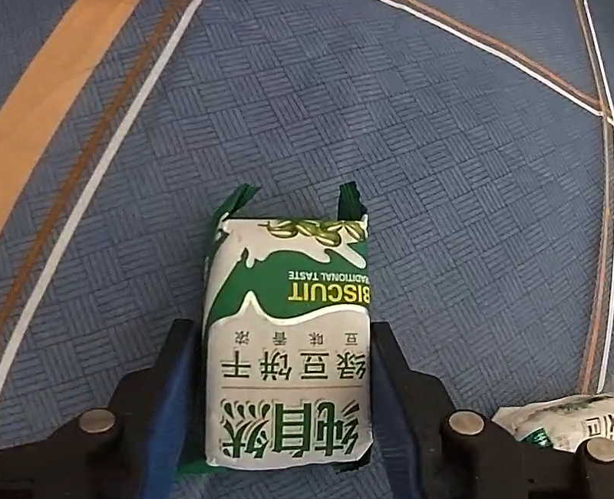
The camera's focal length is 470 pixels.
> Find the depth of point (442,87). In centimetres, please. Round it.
17
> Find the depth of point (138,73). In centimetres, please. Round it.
14
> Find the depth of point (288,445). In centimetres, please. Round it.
10
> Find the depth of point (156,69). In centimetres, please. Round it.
14
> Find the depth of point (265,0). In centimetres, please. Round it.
16
